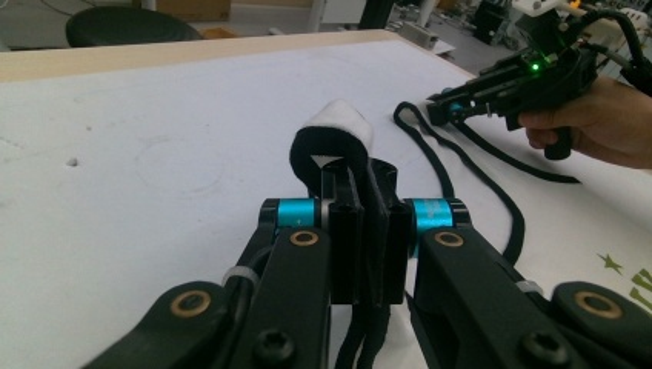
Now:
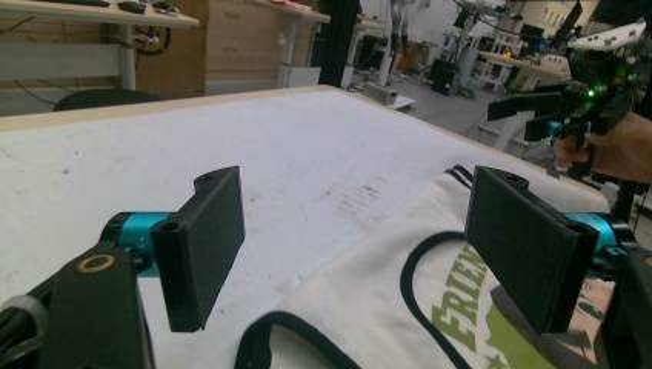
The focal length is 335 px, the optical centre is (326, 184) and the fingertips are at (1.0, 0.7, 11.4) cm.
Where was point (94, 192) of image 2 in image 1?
[115, 206]
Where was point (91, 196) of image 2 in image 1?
[111, 211]
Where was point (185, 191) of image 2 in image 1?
[245, 202]
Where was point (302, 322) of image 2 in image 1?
out of view
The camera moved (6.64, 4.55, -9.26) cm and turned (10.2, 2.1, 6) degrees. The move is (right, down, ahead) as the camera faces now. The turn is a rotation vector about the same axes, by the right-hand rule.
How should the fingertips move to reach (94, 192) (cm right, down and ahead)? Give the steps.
Same point in image 1: (115, 206)
Lens distortion: small
Corrected for the turn = (115, 206) rotated by (-10.2, -2.1, -6) degrees = (97, 293)
Shift in y = 293 − 192 = 101 px
Pixels from centre = 293 − 184 = 109 px
Depth = (focal length × move down − pixels from centre × move ahead) / shift = (335 × 4.55 − 109 × (-9.26)) / 101 = (1524.25 − (-1009.34)) / 101 = 2533.59 / 101 = 25.1 cm
Right of the camera ≈ -17.6 cm
Down from the camera ≈ 0.6 cm
Offset = (right, down, depth) − fingertips = (-17.6, 0.6, 25.1) − (1.0, 0.7, 11.4) = (-18.6, -0.1, 13.7) cm
Would the fingertips close on that exact spot? no
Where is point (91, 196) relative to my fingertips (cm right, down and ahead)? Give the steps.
Same point in image 1: (111, 211)
Lens distortion: small
Corrected for the turn = (111, 211) rotated by (-10.2, -2.1, -6) degrees = (92, 299)
Shift in y = 299 − 196 = 103 px
Pixels from centre = 299 − 184 = 115 px
Depth = (focal length × move down − pixels from centre × move ahead) / shift = (335 × 4.55 − 115 × (-9.26)) / 103 = (1524.25 − (-1064.9)) / 103 = 2589.15 / 103 = 25.1 cm
Right of the camera ≈ -17.8 cm
Down from the camera ≈ 0.9 cm
Offset = (right, down, depth) − fingertips = (-17.8, 0.9, 25.1) − (1.0, 0.7, 11.4) = (-18.8, 0.2, 13.7) cm
Would the fingertips close on that exact spot? no
